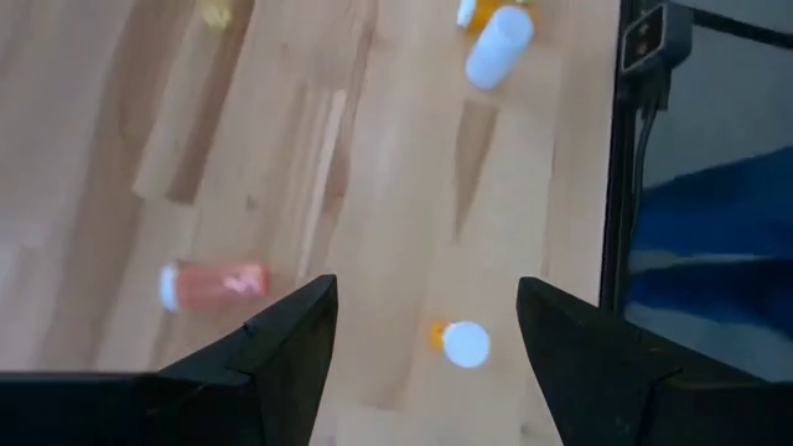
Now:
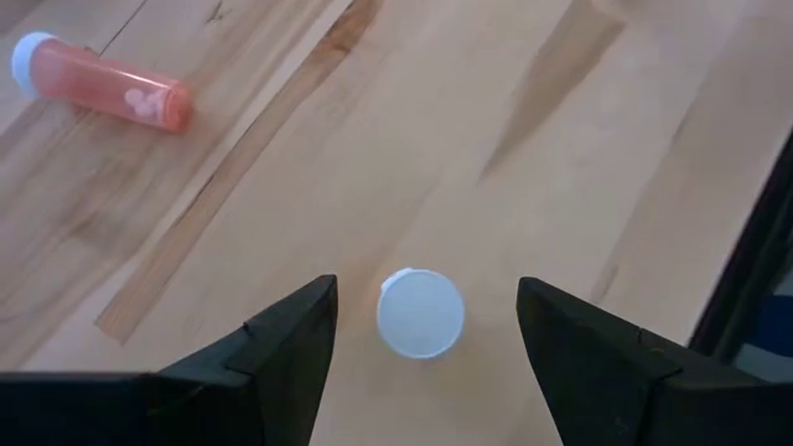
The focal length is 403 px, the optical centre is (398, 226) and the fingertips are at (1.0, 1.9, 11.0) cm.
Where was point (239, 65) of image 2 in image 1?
[282, 232]
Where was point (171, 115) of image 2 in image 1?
[262, 286]
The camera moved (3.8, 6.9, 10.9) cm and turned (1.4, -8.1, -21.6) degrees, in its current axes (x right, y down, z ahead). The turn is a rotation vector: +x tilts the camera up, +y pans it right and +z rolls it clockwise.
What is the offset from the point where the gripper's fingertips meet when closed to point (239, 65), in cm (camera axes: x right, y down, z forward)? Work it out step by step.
Same point in image 1: (282, 232)
Lens distortion: small
Corrected for the turn = (282, 232) rotated by (-1.4, 8.1, 21.6) degrees = (344, 210)
Disparity in y = 210 - 65 = 145 px
Pixels from centre = 210 - 226 = -16 px
Depth = (focal length × move down - pixels from centre × move ahead) / disparity = (403 × 6.9 - (-16) × 10.9) / 145 = (2780.7 - (-174.4)) / 145 = 2955.1 / 145 = 20.4 cm
Right of the camera = (x - centre x) × depth / focal length = (239 - 398) × 20.4 / 403 = -8.0 cm
Down from the camera = (y - centre y) × depth / focal length = (65 - 226) × 20.4 / 403 = -8.1 cm
From the fingertips = (right, down, depth) - fingertips = (-8.0, -8.1, 20.4) - (1.0, 1.9, 11.0) = (-9.0, -10.0, 9.4) cm
Between the fingers? no
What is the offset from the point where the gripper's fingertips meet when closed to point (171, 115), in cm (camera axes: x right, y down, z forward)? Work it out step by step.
Same point in image 1: (262, 286)
Lens distortion: small
Corrected for the turn = (262, 286) rotated by (-1.4, 8.1, 21.6) degrees = (308, 251)
Disparity in x = 308 - 171 = 137 px
Pixels from centre = 308 - 398 = -90 px
Depth = (focal length × move right - pixels from centre × move ahead) / disparity = (403 × 3.8 - (-90) × 10.9) / 137 = (1531.4 - (-981)) / 137 = 2512.4 / 137 = 18.3 cm
Right of the camera = (x - centre x) × depth / focal length = (171 - 398) × 18.3 / 403 = -10.3 cm
Down from the camera = (y - centre y) × depth / focal length = (115 - 226) × 18.3 / 403 = -5.0 cm
From the fingertips = (right, down, depth) - fingertips = (-10.3, -5.0, 18.3) - (1.0, 1.9, 11.0) = (-11.3, -6.9, 7.3) cm
Between the fingers? no
